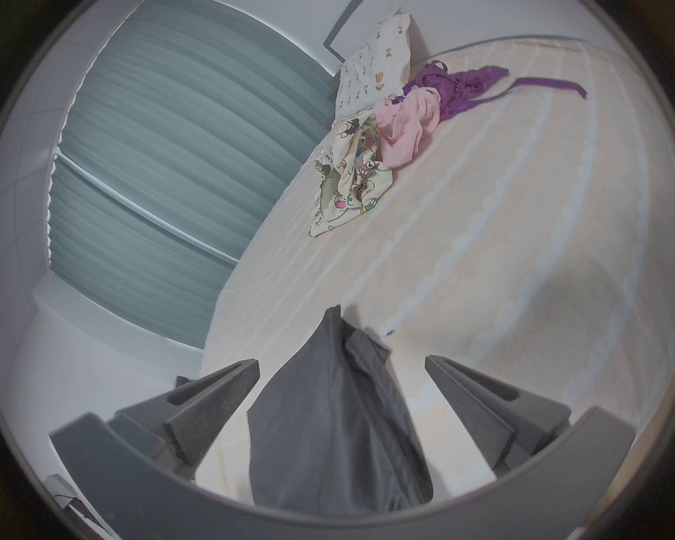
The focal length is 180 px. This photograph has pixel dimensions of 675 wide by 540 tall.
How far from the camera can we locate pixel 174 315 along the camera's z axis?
1.637 meters

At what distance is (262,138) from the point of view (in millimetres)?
1154

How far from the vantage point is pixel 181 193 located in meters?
1.134

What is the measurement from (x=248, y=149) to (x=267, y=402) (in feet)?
5.168

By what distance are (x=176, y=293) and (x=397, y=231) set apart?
2226 mm

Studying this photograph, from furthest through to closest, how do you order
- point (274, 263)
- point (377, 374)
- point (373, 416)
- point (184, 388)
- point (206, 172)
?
point (206, 172), point (274, 263), point (377, 374), point (373, 416), point (184, 388)

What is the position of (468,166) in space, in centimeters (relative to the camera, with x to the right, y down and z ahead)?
(17.1, -13.5, 18.4)

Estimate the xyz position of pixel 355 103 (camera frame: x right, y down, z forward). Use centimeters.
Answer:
(9.1, -81.6, 69.5)

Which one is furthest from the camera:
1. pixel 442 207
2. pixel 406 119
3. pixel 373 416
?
pixel 406 119

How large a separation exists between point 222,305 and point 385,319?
1.225 meters

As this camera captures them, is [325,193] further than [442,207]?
Yes

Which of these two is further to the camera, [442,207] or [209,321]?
[209,321]

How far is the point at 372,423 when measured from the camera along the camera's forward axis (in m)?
0.133

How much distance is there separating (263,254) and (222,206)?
0.998 m

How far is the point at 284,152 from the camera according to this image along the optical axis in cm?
126.6

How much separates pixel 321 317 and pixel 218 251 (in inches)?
64.67

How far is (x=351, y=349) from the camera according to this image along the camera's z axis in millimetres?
188

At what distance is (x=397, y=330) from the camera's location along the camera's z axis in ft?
0.577

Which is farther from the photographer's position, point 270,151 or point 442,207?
point 270,151

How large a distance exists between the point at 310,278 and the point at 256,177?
4.465ft

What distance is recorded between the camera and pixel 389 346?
0.174 metres

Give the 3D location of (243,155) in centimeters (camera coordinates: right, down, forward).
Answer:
(-72.5, -89.4, 117.3)

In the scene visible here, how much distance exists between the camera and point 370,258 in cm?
24.9
